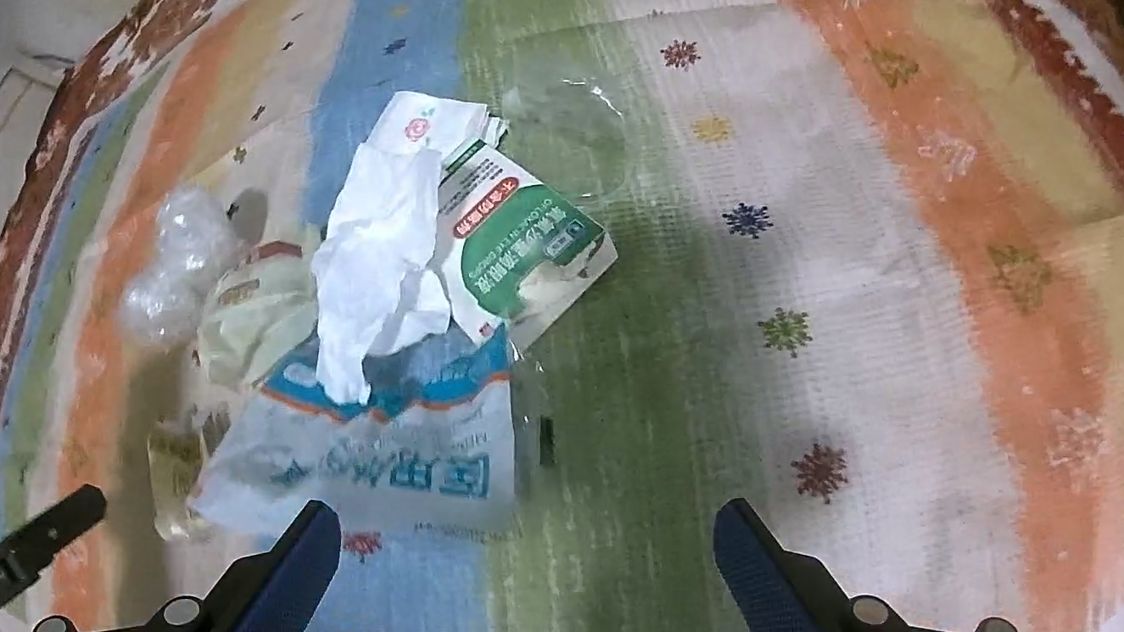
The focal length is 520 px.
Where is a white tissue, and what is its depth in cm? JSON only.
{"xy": [383, 224], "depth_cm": 21.8}
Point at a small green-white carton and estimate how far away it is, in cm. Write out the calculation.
Position in the image: (514, 259)
Endpoints: (448, 296), (553, 191)
Size in pixels = √((553 − 448)² + (296 − 191)²) = 148 px
Real size ≈ 6.5 cm
Depth = focal length × real size ÷ size in pixels = 520 × 6.5 ÷ 148 = 22.8 cm
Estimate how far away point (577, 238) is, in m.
0.207
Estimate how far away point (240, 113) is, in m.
0.396
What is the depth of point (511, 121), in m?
0.275
